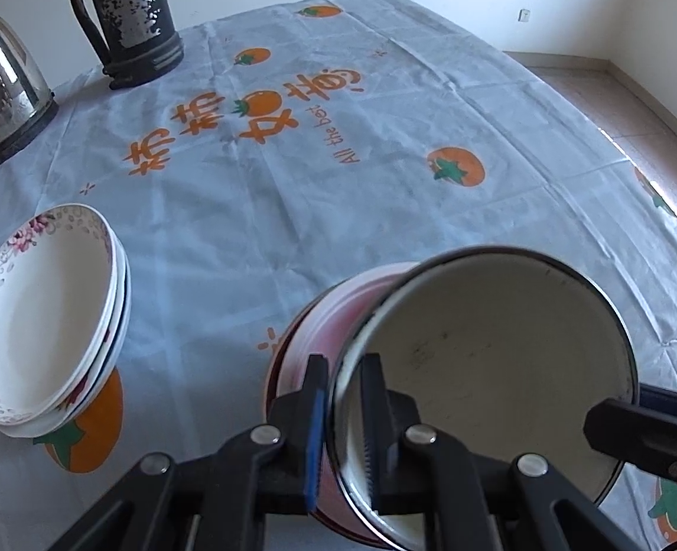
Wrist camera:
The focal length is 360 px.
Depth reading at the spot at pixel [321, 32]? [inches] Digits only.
19
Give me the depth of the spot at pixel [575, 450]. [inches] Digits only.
4
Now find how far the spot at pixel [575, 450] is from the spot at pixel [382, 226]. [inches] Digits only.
8
